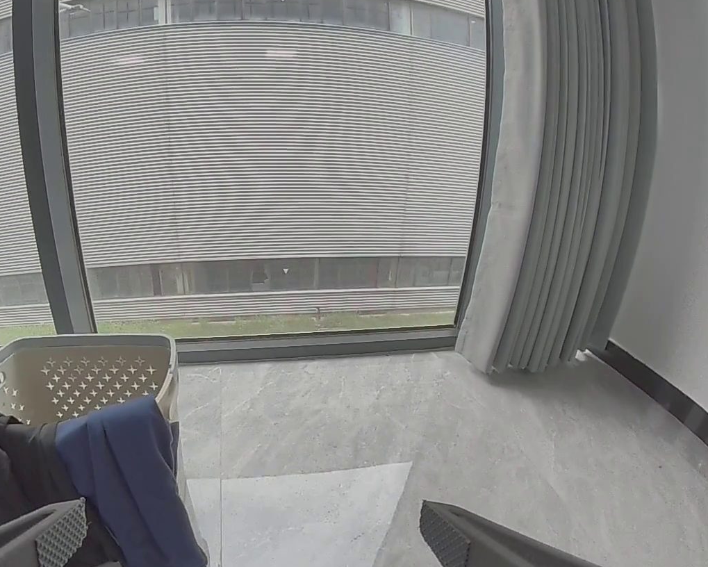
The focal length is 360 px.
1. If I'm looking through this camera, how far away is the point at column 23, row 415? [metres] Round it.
Somewhere near 0.49m.
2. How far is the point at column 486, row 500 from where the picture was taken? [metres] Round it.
Roughly 0.75m.
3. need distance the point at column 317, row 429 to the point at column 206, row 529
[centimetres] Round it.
About 40cm apart.
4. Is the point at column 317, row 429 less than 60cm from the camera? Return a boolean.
false
